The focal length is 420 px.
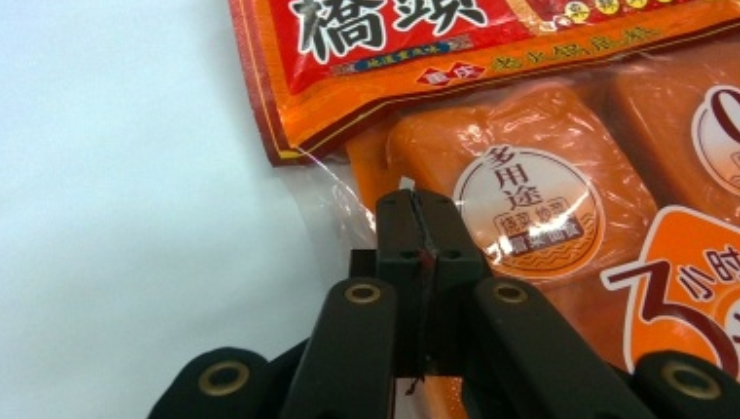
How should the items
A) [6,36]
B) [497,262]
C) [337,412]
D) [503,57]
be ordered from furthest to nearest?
[6,36] > [503,57] > [497,262] > [337,412]

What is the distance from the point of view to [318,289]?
0.11 metres

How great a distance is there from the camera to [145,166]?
13.0cm

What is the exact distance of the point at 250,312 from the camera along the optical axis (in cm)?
11.0

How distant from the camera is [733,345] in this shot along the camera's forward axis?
87 mm

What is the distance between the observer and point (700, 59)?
0.13 m

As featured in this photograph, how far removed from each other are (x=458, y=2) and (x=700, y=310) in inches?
4.12

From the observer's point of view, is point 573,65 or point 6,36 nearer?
point 573,65

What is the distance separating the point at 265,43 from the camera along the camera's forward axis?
0.443ft

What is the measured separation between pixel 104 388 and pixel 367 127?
0.302ft

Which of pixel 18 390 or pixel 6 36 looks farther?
pixel 6 36

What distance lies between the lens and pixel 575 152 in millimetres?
104

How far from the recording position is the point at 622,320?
0.09 metres

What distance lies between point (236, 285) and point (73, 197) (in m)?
0.06

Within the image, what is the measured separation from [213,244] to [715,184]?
0.429ft

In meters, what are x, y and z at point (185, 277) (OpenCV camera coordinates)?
(-0.050, 0.019, 0.115)

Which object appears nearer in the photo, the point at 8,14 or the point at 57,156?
the point at 57,156

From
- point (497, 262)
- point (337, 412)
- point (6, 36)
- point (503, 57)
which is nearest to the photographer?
point (337, 412)

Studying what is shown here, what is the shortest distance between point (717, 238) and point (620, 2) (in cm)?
8.3

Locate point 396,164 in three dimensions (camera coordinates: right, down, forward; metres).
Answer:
(0.007, -0.011, 0.105)

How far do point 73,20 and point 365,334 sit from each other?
17.3 cm

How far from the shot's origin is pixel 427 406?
3.28 inches

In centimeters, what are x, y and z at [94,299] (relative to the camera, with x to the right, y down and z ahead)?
(-7.3, 2.4, 11.2)
